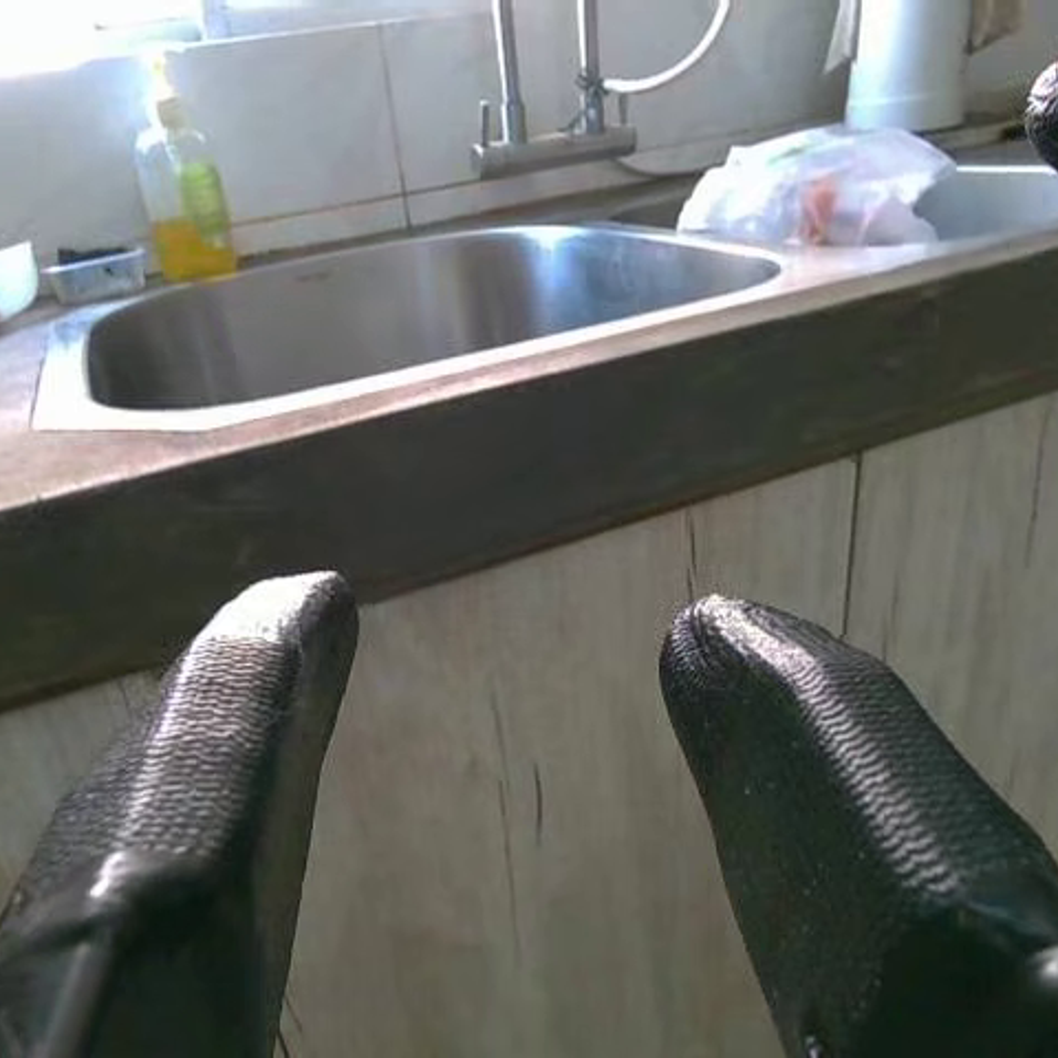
Prompt: gripper aperture needed for the soap bottle seen at column 181, row 186?
Response: about 6.5 centimeters

Prompt: which is nearer, the soap bottle seen at column 181, row 186 or the round labelled container seen at column 911, row 56
Response: the soap bottle

